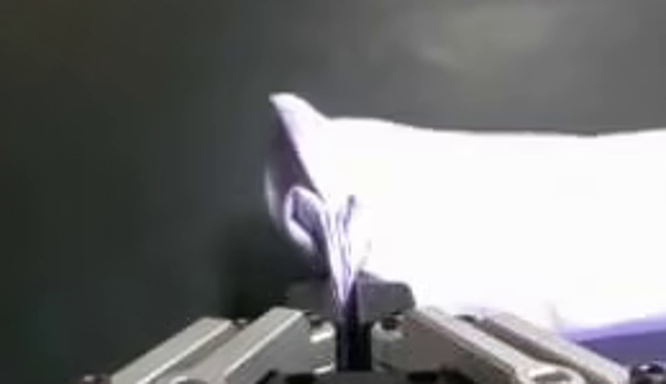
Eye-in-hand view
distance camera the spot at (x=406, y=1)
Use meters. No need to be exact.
0.41
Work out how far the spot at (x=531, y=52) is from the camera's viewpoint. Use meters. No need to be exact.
0.37
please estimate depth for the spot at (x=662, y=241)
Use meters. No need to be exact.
0.29
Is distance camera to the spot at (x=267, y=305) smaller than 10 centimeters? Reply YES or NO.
NO.
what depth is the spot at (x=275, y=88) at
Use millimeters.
366
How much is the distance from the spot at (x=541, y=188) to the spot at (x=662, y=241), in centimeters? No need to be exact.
4
